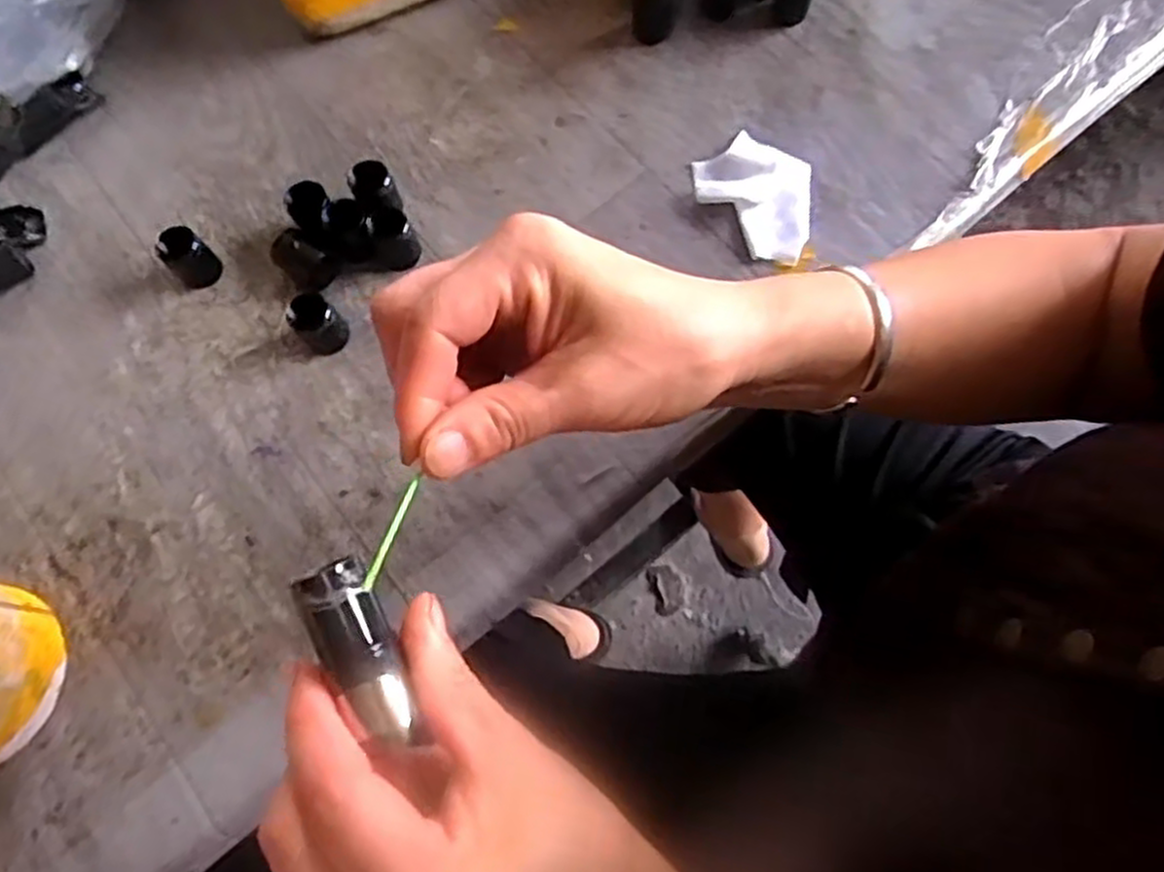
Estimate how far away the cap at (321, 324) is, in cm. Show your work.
Edges: (294, 297), (341, 350)
Actual size ≈ 3.7 cm
Apparent size = √((341 - 294)² + (350 - 297)²) = 71 px
Focal length ≈ 780 px
Depth = focal length × actual size / apparent size = 780 × 3.7 / 71 = 40.6 cm
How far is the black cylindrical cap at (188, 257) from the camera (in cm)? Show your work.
Edges: (163, 230), (213, 285)
Actual size ≈ 4.0 cm
Apparent size = √((213 - 163)² + (285 - 230)²) = 74 px
Depth = focal length × actual size / apparent size = 780 × 4.0 / 74 = 42.2 cm
